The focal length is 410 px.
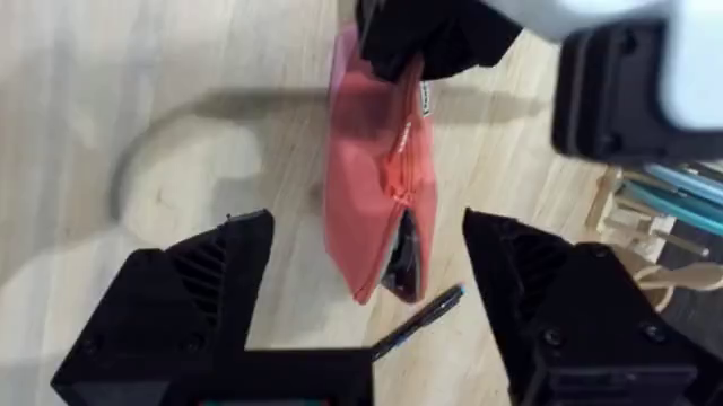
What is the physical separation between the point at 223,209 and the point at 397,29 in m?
0.221

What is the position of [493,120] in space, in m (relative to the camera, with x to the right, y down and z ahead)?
(0.118, -0.072, 0.387)

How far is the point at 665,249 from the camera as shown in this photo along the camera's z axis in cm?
159.5

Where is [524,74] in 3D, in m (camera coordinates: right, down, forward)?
(0.146, -0.113, 0.381)

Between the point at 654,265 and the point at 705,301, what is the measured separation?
1755mm

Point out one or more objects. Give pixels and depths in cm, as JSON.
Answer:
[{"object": "black pen", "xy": [417, 321], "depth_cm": 42.3}]

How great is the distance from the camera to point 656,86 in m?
0.076

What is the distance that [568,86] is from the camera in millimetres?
84

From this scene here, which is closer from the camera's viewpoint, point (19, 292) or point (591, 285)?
point (591, 285)

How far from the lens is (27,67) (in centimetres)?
30.3

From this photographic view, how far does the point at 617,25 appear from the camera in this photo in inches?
2.98

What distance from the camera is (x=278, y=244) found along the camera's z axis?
37.7 centimetres

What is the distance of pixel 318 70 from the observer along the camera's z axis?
0.344 meters

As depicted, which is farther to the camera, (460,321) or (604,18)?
(460,321)

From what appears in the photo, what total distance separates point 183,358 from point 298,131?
0.269 metres

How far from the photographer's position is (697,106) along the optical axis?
0.249 feet

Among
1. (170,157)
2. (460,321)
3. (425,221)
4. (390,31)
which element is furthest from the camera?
(460,321)

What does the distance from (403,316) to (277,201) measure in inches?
6.97
